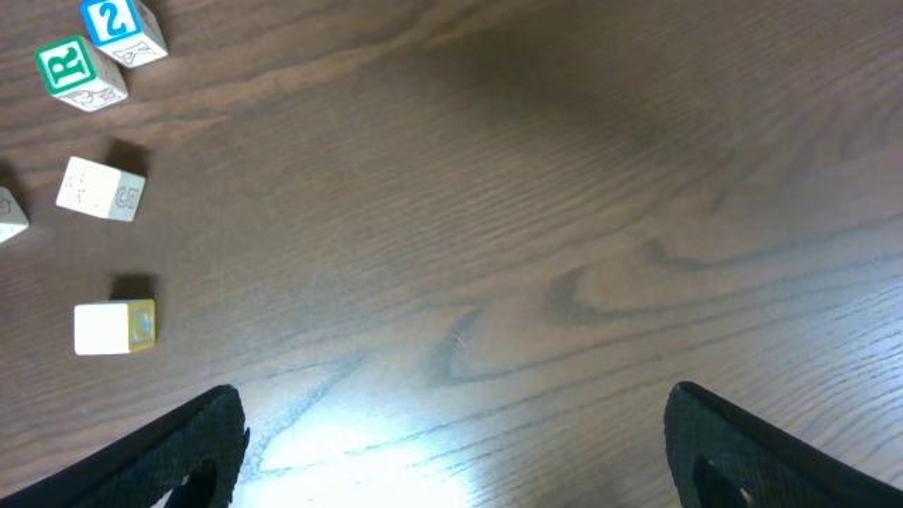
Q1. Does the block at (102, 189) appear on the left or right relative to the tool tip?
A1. left

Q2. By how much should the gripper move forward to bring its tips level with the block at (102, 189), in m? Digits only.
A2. 0.190

